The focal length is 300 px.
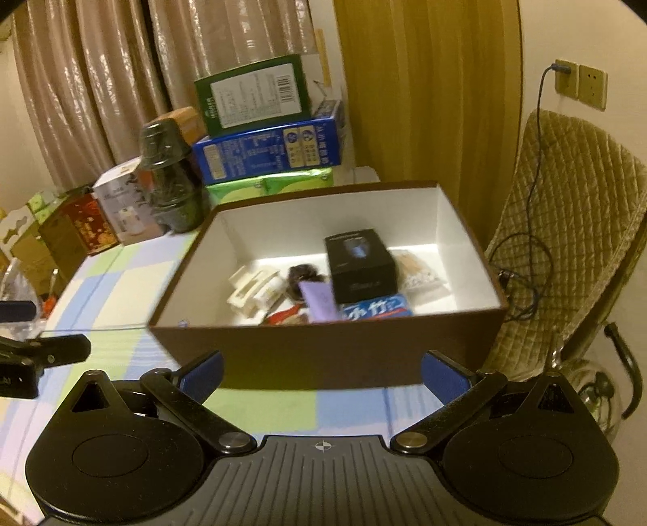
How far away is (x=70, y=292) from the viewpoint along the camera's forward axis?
1.795ft

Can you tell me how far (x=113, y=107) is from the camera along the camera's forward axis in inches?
45.02

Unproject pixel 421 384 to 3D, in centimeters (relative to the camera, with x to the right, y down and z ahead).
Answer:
(10.7, 11.2, 30.2)

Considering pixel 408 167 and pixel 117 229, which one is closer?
pixel 117 229

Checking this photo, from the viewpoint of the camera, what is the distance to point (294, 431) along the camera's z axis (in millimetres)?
286

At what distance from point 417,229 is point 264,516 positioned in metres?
0.454

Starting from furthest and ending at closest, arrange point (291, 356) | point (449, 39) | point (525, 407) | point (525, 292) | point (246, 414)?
point (525, 292) → point (449, 39) → point (246, 414) → point (291, 356) → point (525, 407)

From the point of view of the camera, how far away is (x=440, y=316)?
225mm

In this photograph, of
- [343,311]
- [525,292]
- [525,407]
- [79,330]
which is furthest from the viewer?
[525,292]

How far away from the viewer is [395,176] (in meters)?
0.757

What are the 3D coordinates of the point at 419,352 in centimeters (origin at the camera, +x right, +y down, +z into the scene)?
(8.8, 6.4, 25.9)

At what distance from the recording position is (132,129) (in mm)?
1274

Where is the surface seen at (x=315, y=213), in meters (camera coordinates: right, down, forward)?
(-0.009, -0.100, 0.439)

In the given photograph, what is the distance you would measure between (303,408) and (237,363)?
3.37 inches

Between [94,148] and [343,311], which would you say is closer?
[343,311]

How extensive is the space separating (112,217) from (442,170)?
86.2 cm

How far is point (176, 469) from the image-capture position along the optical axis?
44 millimetres

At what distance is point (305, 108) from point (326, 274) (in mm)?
285

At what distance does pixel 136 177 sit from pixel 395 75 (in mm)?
630

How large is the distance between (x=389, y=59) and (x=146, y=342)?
756mm

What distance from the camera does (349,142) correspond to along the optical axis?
2.218 feet

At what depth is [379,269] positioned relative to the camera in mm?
344

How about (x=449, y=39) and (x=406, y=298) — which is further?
(x=449, y=39)
